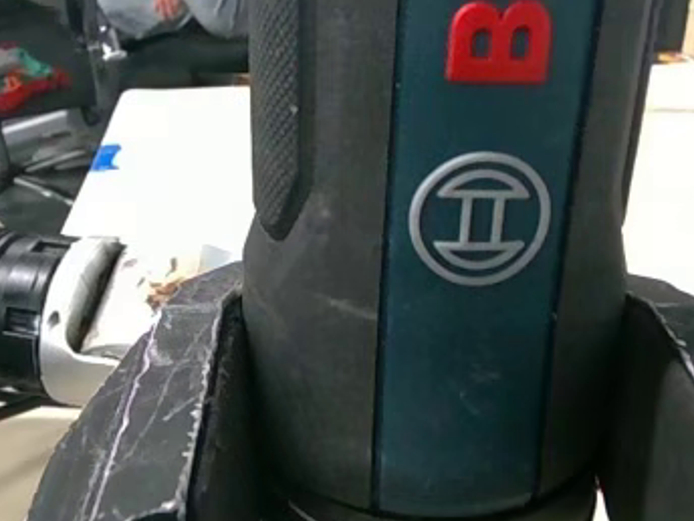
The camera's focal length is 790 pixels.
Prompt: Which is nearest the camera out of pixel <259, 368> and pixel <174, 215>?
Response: It's pixel <259, 368>.

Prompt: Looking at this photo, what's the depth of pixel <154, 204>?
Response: I'd estimate 534mm.

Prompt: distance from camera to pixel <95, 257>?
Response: 274mm.

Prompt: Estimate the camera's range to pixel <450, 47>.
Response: 59mm or so.

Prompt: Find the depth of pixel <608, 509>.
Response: 86mm, roughly.

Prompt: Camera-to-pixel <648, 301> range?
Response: That's 78mm.

